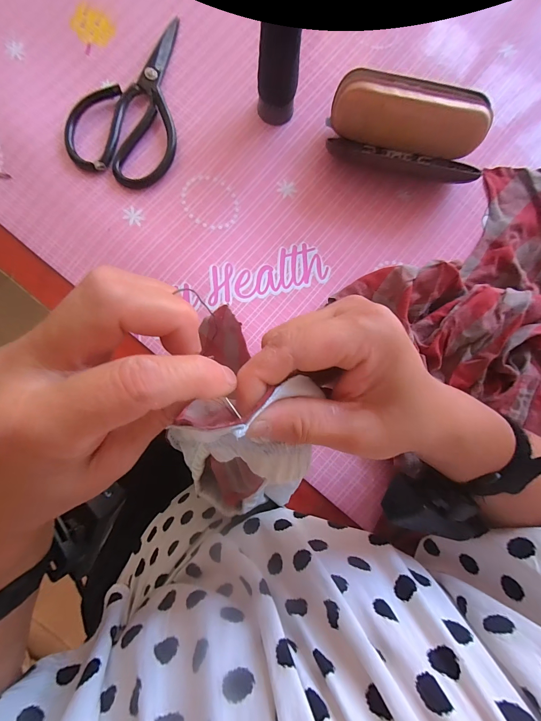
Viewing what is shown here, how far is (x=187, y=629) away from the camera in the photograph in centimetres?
21.3

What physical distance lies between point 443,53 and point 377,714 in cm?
57.8

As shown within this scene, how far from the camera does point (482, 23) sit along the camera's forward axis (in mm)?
361

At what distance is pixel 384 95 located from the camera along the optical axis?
11.73 inches

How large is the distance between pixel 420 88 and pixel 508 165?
0.136 metres

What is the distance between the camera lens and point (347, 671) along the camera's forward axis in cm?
17.0

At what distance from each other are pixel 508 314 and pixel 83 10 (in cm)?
53.9

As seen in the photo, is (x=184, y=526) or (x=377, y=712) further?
(x=184, y=526)

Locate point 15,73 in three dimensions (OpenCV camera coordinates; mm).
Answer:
(-271, -305, 334)

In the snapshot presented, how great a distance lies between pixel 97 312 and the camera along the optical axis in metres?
0.105

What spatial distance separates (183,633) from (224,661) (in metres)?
0.045

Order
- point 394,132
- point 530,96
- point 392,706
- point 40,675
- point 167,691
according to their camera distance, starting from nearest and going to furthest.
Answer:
point 392,706 < point 167,691 < point 40,675 < point 394,132 < point 530,96

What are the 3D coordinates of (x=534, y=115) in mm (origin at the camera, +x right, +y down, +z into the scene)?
(303, -281, 361)

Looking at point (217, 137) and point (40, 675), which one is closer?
point (40, 675)

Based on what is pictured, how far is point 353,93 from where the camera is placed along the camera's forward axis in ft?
0.988

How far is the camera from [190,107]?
341 millimetres

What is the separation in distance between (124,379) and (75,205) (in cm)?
31.5

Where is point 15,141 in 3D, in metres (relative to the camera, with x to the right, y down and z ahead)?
(-0.264, -0.227, 0.326)

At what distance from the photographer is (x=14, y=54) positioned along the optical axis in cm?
33.6

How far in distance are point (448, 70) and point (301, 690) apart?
0.566 meters

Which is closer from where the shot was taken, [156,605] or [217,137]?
[156,605]

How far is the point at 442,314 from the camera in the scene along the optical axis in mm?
291

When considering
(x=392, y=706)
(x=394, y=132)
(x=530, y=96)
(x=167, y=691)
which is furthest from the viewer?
(x=530, y=96)
